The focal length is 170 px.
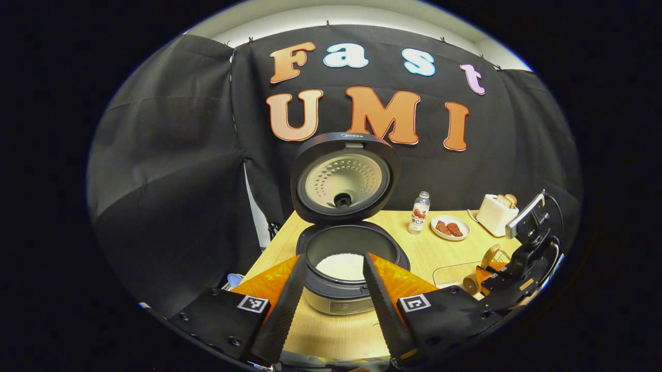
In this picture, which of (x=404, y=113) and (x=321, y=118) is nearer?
(x=404, y=113)

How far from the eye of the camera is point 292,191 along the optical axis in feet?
1.041

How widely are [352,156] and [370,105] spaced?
1.725 feet

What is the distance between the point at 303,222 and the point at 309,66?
2.874ft

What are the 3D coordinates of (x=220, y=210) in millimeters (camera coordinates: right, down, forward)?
(-608, 126, 754)

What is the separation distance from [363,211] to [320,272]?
0.205 meters

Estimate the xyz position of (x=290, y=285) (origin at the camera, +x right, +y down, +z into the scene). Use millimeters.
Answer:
(-27, 74, 93)

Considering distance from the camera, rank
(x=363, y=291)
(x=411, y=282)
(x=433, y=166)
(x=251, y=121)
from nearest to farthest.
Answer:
(x=411, y=282) → (x=363, y=291) → (x=433, y=166) → (x=251, y=121)

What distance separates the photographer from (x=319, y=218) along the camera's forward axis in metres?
0.389

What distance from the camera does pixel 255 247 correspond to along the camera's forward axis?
1.097 m

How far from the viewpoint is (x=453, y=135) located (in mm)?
597

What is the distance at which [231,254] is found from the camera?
0.833m

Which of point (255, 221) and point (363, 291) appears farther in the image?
point (255, 221)

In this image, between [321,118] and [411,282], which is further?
[321,118]

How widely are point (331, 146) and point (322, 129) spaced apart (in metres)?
0.533

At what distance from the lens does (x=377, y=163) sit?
302mm

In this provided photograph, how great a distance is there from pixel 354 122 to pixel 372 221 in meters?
0.511

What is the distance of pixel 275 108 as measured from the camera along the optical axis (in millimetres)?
733

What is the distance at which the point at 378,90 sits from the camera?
601mm

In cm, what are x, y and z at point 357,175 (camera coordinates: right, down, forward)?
(5.4, -3.3, 33.2)

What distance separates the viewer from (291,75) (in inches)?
25.16

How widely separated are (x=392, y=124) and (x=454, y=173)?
429 millimetres

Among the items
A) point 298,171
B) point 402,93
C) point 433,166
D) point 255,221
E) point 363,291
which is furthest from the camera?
point 255,221
